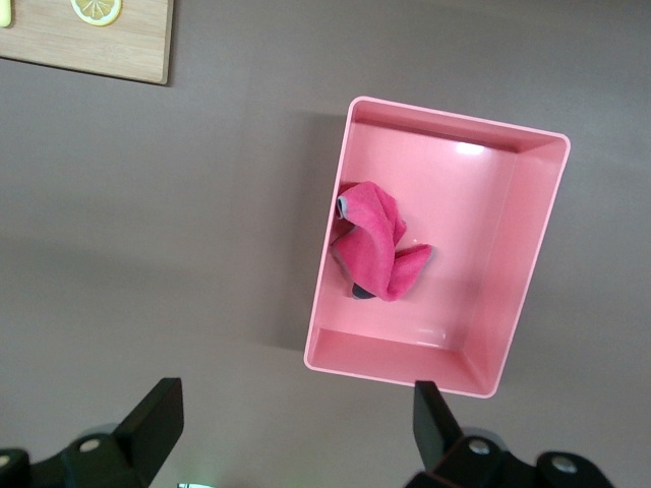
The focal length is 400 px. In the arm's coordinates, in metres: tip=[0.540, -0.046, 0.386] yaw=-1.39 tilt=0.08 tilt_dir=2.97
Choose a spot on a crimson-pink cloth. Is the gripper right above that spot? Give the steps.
Crimson-pink cloth: pixel (388, 273)
Where the gripper would land: (322, 248)
Gap right in the image: about 0.082 m
Gap up in the image: about -0.043 m
Image right, in the arm's axes = (cos(yaw), sin(yaw)) = (cos(-1.39), sin(-1.39)) = (0.180, -0.984)
Image up, in the arm's axes = (-sin(yaw), cos(yaw)) = (0.984, 0.180)
Move = gap right * image right + gap up * image up = 0.082 * (0.180, -0.984) + (-0.043) * (0.984, 0.180) = (-0.028, -0.088) m
New position = tip + move = (0.540, -0.046) + (-0.028, -0.088) = (0.512, -0.134) m
Length of the move = sqrt((-0.028)^2 + (-0.088)^2) = 0.092 m
Lined up (within 0.02 m)? 0.092 >= 0.02, so no
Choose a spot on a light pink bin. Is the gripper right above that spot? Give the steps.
Light pink bin: pixel (473, 182)
Where the gripper would land: (322, 248)
Gap right in the image: about 0.199 m
Gap up in the image: about 0.069 m
Image right, in the arm's axes = (cos(yaw), sin(yaw)) = (cos(-1.39), sin(-1.39)) = (0.180, -0.984)
Image up, in the arm's axes = (-sin(yaw), cos(yaw)) = (0.984, 0.180)
Move = gap right * image right + gap up * image up = 0.199 * (0.180, -0.984) + 0.069 * (0.984, 0.180) = (0.104, -0.183) m
New position = tip + move = (0.540, -0.046) + (0.104, -0.183) = (0.644, -0.229) m
Length of the move = sqrt(0.104^2 + (-0.183)^2) = 0.210 m
Lined up (within 0.02 m)? 0.210 >= 0.02, so no
